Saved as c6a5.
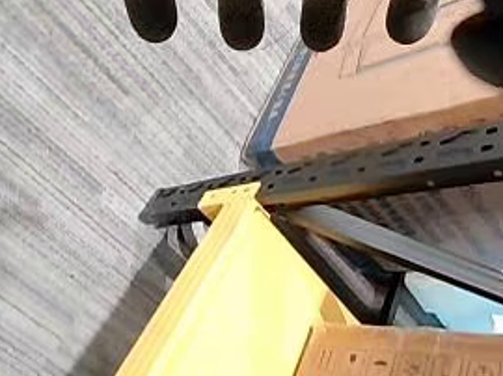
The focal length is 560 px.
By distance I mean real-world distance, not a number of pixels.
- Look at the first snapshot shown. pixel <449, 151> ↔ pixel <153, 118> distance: 42.8 centimetres
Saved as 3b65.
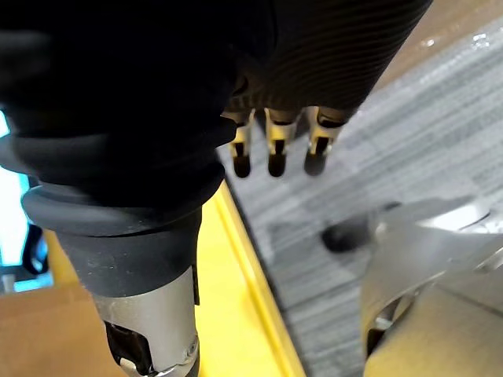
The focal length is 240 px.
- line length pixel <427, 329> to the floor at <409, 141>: 54.0 centimetres
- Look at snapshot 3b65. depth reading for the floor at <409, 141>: 52.5 centimetres
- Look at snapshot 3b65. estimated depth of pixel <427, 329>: 10.3 centimetres
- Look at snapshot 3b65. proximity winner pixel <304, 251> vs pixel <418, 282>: pixel <418, 282>
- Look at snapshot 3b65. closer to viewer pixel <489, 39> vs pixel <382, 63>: pixel <382, 63>
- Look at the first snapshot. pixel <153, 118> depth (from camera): 75.7 centimetres
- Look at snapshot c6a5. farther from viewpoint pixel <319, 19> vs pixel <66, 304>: pixel <66, 304>
